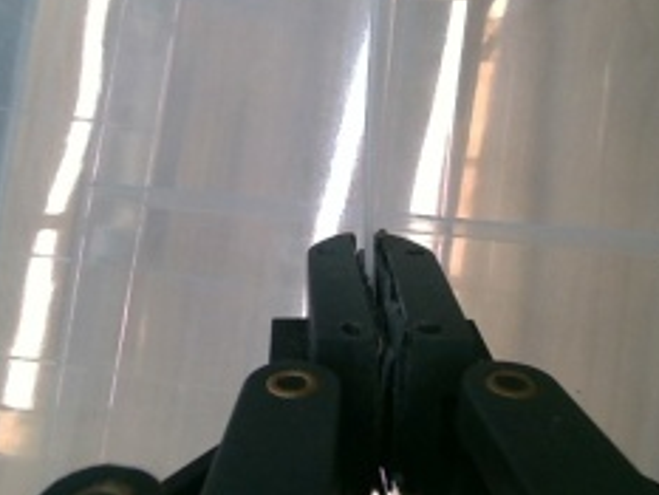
Query: How far off is pixel (527, 403) from whoever took this picture?
(A) 0.032 m
(B) 0.047 m
(C) 0.069 m
Result: C
Query: depth from camera for pixel (555, 12)
(A) 0.286 m
(B) 0.178 m
Result: A
Query: Please tell me the depth of pixel (420, 7) as seen from the camera.
(A) 0.183 m
(B) 0.303 m
Result: B
Query: Give me the range from the camera to pixel (601, 210).
(A) 0.273 m
(B) 0.126 m
(C) 0.059 m
(D) 0.027 m
Result: A
Query: distance from pixel (527, 403) to pixel (420, 7)?
(A) 0.066 m
(B) 0.133 m
(C) 0.271 m
(D) 0.032 m
Result: C
Query: Report the point-to-point distance between pixel (601, 210) and pixel (298, 131).
(A) 0.017 m
(B) 0.034 m
(C) 0.070 m
(D) 0.144 m
Result: D
Query: Pixel (626, 247) is how far from the camera?
(A) 0.269 m
(B) 0.058 m
(C) 0.027 m
(D) 0.124 m
Result: A
